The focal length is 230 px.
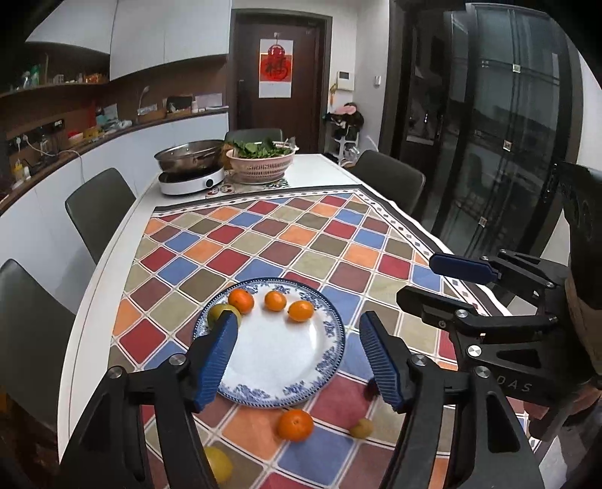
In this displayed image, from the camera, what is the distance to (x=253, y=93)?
1.81m

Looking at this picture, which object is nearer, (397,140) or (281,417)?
(281,417)

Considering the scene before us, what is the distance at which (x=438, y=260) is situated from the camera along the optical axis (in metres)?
0.16

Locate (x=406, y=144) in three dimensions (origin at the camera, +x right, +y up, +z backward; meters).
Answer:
(0.983, 1.016, -1.774)

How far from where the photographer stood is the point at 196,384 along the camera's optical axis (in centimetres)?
6.9

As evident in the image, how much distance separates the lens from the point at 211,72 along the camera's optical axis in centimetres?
142.5

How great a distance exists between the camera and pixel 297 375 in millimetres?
268

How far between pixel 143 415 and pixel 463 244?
5.534 ft

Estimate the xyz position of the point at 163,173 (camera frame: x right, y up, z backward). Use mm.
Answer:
(-494, 302, -708)

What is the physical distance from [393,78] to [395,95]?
16.1cm

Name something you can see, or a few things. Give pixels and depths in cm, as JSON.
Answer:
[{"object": "loose orange", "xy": [295, 425], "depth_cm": 19.3}, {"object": "plate", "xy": [319, 372], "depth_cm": 26.5}]

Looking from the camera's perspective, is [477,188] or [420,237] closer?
[420,237]

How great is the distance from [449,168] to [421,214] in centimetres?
47.7

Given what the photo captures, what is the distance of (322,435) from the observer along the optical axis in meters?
0.21

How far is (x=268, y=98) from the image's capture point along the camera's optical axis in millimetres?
1885

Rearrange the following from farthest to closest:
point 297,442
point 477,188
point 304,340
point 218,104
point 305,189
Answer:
point 218,104, point 477,188, point 305,189, point 304,340, point 297,442

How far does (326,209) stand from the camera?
63.9 cm

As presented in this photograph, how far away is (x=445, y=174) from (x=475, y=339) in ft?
5.45
